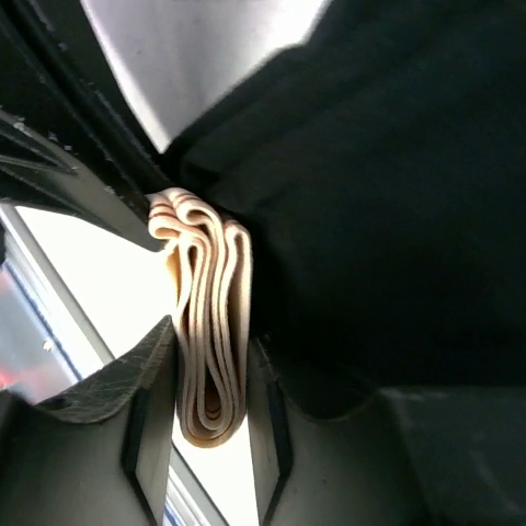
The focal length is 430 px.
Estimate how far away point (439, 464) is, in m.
0.031
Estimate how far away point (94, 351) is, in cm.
30.9
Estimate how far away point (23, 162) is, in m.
0.110
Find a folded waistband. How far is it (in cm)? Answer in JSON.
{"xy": [214, 318], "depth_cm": 12.4}
